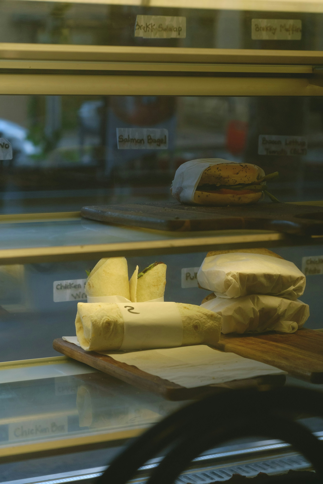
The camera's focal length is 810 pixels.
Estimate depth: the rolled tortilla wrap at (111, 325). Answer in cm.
100.7 centimetres
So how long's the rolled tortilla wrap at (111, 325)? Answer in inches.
7.3 inches
